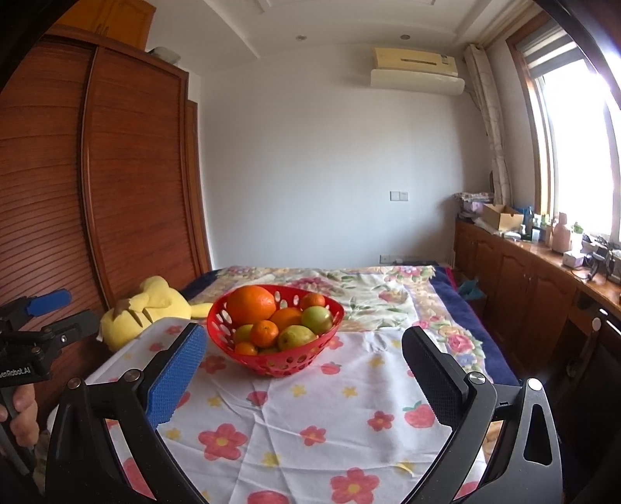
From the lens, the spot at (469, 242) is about 1.69 m away.
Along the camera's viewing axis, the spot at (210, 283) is 1.36 m out.
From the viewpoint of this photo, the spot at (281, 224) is 2.28 m away.
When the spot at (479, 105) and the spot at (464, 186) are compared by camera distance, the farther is the spot at (464, 186).
